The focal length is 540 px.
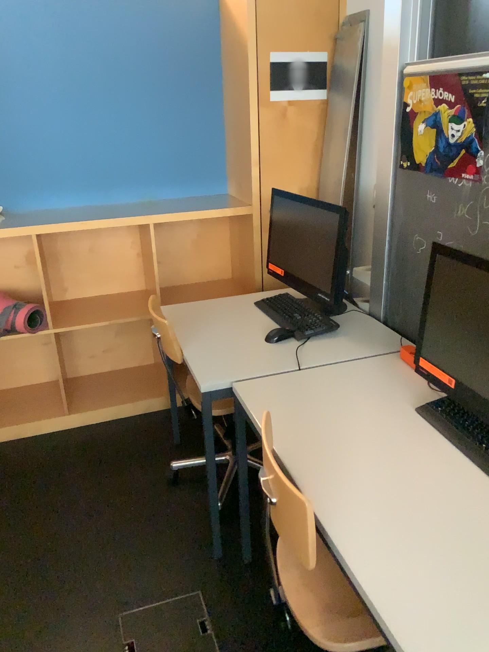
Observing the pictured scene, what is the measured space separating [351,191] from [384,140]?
0.32m

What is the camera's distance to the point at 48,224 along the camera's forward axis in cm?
259

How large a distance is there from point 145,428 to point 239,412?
1.20 metres

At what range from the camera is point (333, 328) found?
2.10 metres

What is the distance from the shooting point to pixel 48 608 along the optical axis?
5.99 feet

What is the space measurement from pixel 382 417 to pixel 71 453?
5.62 feet

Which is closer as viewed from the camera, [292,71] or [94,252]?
[292,71]

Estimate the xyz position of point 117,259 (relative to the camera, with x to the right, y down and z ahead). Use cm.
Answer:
(-72, -34, 310)

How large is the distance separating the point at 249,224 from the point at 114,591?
1795mm

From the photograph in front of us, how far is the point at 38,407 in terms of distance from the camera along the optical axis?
9.69 feet

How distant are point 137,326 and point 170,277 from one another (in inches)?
15.0

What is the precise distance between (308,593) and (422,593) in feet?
1.25

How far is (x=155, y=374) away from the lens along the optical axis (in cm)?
324

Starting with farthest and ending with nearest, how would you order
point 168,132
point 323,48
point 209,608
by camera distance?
point 168,132 → point 323,48 → point 209,608

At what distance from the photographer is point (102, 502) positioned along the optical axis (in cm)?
231

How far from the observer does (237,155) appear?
283cm

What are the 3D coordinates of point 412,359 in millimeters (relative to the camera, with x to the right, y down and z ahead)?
(575, 137, 1845)

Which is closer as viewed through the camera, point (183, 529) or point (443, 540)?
point (443, 540)

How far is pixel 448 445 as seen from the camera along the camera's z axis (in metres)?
1.37

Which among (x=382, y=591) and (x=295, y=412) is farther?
(x=295, y=412)

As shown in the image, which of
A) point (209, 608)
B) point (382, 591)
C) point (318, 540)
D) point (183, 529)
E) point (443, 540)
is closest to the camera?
point (382, 591)

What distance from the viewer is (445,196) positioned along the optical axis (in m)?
1.70

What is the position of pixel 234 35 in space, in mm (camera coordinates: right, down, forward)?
(-43, -1331, 2549)
